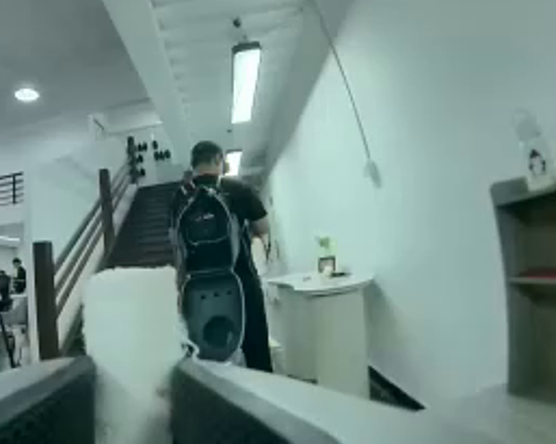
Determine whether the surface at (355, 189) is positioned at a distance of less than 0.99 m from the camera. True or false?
false
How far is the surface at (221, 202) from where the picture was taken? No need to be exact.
1.6 m
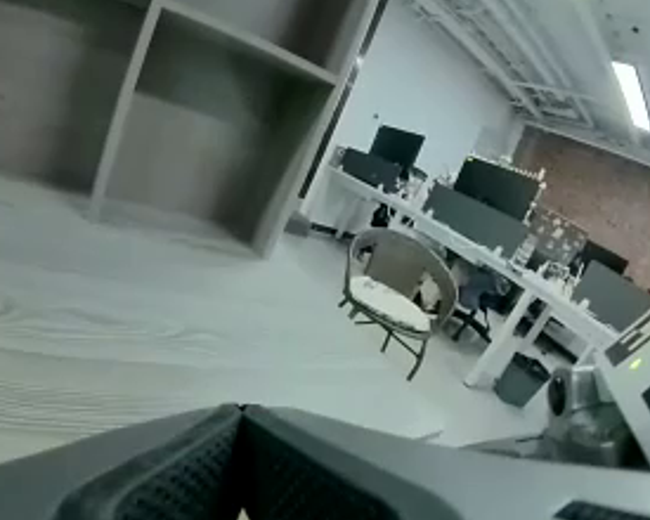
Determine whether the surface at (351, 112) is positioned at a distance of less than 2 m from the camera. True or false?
false
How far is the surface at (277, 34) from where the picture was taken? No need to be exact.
0.5 m
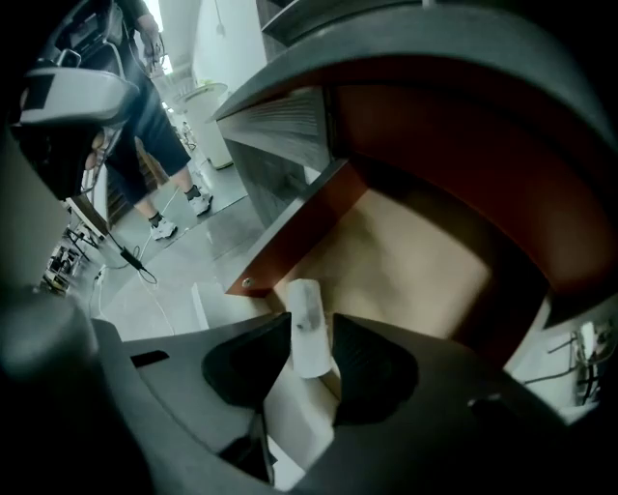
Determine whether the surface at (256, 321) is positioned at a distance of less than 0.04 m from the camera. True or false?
false
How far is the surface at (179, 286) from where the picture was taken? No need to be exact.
0.8 m
